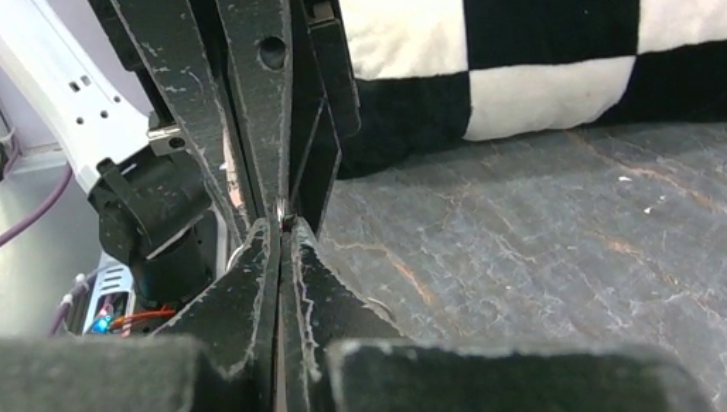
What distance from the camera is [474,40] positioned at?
1.797 ft

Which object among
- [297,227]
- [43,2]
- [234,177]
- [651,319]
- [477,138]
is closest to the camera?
[297,227]

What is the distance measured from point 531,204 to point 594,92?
0.119 meters

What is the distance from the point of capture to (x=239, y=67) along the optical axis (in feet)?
0.535

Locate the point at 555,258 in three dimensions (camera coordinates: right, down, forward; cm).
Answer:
(15.7, 4.2, 53.7)

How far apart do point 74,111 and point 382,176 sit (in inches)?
12.75

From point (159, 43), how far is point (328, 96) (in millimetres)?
64

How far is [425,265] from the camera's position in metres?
0.543

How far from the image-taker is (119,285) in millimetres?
551

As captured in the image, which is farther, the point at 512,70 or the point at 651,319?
the point at 512,70

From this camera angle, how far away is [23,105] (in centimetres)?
71.1

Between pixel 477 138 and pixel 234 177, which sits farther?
pixel 477 138

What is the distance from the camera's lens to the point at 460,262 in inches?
21.32

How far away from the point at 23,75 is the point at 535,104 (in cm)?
44.5

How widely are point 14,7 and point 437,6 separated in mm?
345

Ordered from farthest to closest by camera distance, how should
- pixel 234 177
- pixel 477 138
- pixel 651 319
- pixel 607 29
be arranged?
pixel 477 138 > pixel 607 29 > pixel 651 319 > pixel 234 177

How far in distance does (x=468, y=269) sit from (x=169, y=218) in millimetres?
253

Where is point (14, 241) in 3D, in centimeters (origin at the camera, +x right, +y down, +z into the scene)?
(-37.1, 3.9, 61.4)

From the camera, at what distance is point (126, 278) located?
0.557 meters

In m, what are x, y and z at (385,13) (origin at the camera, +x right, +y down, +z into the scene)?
(0.019, -0.174, 0.547)

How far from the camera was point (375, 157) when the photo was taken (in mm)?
630

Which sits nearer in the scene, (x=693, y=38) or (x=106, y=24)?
(x=106, y=24)

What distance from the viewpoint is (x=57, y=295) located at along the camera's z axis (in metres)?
0.548
